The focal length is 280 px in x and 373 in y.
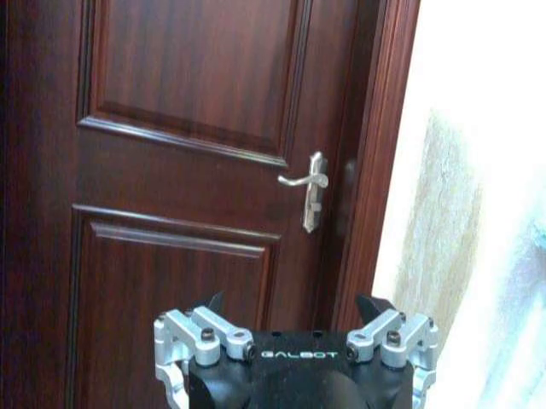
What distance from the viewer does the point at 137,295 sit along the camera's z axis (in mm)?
614

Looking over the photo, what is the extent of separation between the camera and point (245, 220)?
642 millimetres

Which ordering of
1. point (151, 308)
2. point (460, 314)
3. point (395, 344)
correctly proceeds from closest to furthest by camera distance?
point (395, 344), point (151, 308), point (460, 314)

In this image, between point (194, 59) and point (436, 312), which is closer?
point (194, 59)

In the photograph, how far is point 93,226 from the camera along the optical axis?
1.891ft

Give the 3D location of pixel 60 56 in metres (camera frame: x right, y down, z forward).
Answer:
(-0.417, -0.215, 0.528)

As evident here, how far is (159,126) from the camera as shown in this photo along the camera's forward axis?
582 millimetres

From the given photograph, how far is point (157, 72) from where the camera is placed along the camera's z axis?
570 mm

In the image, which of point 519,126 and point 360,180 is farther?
point 519,126

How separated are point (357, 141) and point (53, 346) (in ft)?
2.400

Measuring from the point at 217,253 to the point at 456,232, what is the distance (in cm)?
56.3

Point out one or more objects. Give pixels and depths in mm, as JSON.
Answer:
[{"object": "silver handle", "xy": [310, 188], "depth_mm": 653}]

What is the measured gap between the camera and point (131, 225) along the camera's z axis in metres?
0.592

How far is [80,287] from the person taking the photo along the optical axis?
587 millimetres

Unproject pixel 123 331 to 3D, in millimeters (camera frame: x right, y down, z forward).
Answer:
(-347, 210, 617)

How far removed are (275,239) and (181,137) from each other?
0.890 ft

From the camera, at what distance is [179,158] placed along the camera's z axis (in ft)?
1.954

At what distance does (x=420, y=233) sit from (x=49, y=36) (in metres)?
0.815
